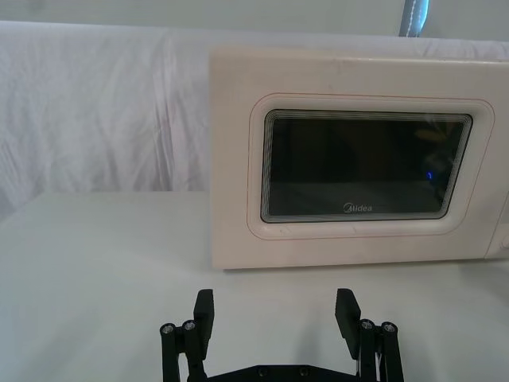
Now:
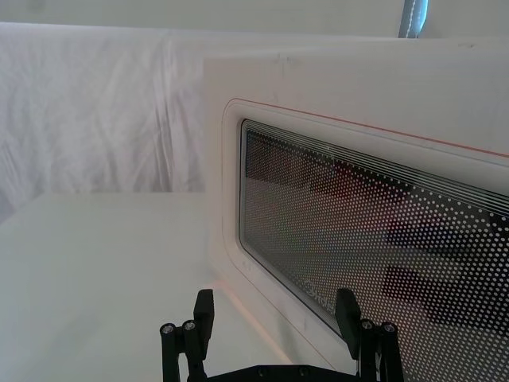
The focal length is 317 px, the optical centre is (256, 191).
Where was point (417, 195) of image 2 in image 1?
moved
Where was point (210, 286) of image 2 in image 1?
[211, 285]
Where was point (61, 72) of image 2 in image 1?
[61, 71]
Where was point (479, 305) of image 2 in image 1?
moved
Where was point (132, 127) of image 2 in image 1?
[132, 126]
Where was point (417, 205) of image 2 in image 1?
moved
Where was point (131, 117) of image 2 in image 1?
[131, 116]
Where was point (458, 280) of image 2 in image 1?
moved
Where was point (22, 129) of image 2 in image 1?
[22, 128]
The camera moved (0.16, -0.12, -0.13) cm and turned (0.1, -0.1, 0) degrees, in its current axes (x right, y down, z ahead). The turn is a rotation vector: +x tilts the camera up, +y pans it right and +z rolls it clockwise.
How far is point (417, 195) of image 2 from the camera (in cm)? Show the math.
Match in image 1: it moved, so can't triangulate
Estimated depth ~ 15.5 cm
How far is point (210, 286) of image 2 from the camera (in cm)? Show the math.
Match in image 1: (211, 285)
Lens distortion: small
Without the rotation = (211, 285) rotated by (-0.1, 0.1, 0) degrees = (212, 286)
Disparity in x = 212 - 210 = 2 px, too small to triangulate
Estimated depth ~ 37.8 cm
